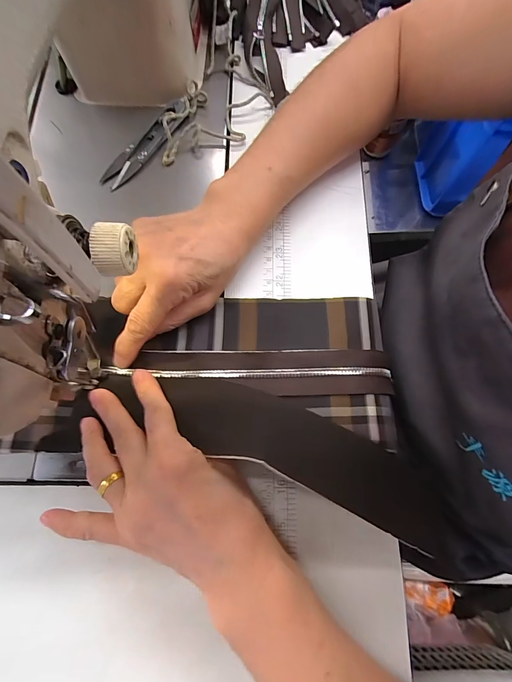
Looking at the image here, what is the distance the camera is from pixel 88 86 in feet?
0.949

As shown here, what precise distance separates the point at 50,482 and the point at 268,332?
7.06 inches

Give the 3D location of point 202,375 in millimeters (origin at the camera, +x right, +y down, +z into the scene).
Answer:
(-38, 25, 232)

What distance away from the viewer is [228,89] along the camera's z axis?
1.035 feet

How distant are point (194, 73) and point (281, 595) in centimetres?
41.3

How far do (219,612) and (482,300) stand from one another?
0.203 metres

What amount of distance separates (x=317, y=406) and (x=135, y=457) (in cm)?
12.3

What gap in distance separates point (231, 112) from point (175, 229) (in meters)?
0.163

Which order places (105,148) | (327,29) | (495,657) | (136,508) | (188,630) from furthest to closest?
(495,657) > (327,29) > (105,148) > (188,630) > (136,508)

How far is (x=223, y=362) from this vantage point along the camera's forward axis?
0.769 ft

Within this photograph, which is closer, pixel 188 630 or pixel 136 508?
pixel 136 508

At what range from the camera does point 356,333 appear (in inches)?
9.59

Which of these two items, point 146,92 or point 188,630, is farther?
point 146,92

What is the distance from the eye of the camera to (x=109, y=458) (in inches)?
7.65

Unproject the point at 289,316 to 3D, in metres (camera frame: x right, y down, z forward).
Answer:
(0.026, -0.019, 0.248)

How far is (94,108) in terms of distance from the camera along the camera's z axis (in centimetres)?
29.9

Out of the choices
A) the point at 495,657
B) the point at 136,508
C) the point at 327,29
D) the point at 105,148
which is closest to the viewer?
the point at 136,508

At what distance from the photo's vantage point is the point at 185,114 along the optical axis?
28.9 cm

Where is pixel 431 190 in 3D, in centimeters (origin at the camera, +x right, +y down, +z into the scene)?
(31.1, -26.5, 56.5)

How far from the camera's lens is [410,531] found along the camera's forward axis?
0.197 meters

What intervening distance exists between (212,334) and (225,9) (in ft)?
1.053

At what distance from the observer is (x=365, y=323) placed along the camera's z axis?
9.72 inches

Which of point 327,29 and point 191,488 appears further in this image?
point 327,29
